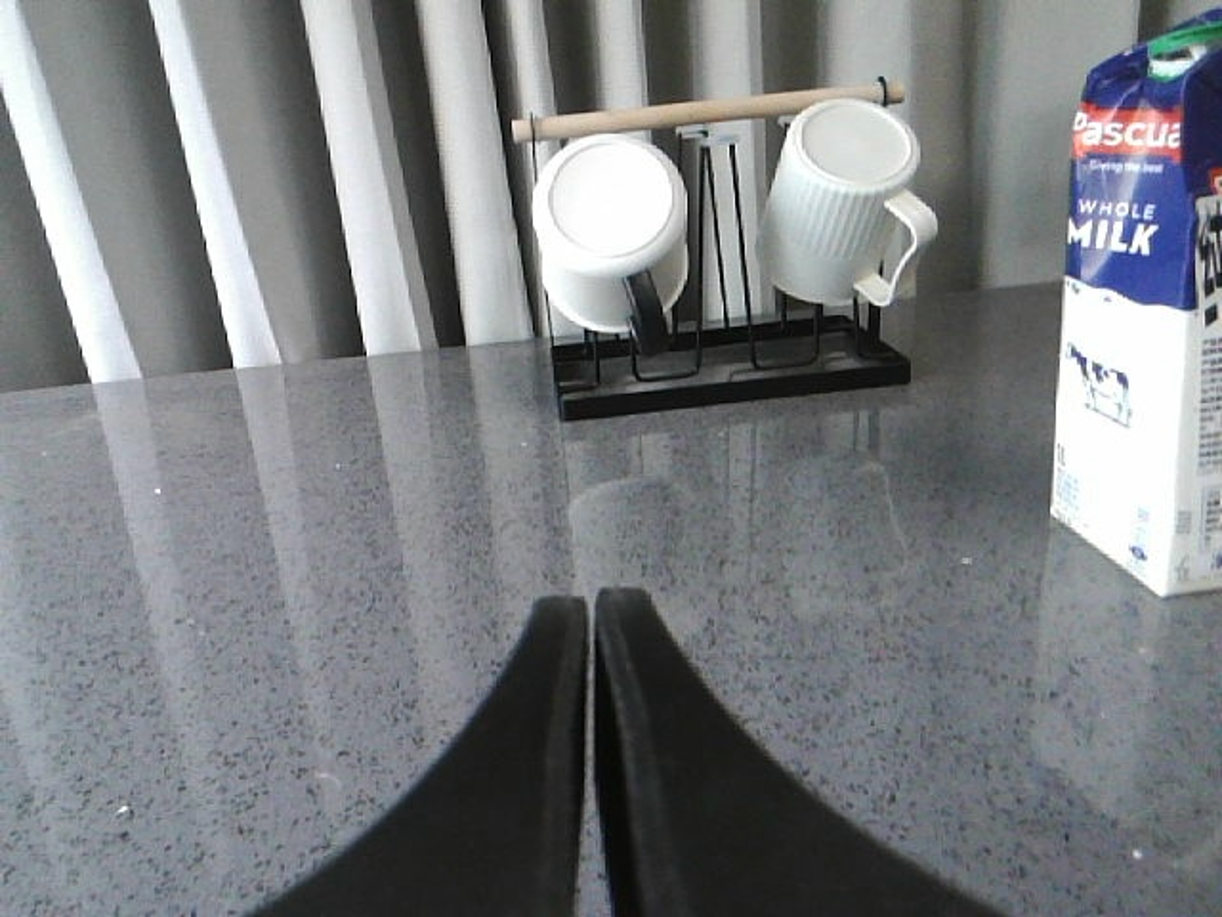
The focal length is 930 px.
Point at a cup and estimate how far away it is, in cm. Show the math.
Pixel: (837, 205)
Opposite edges: (826, 302), (883, 108)
Size in the image = √((883 - 826)² + (302 - 108)²) = 202 px
Physical size ≈ 11.8 cm
Depth = focal length · physical size / size in the image = 930 · 11.8 / 202 = 54.3 cm
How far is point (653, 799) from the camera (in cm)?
7.1
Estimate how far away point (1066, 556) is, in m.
0.384
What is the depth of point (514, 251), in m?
0.757
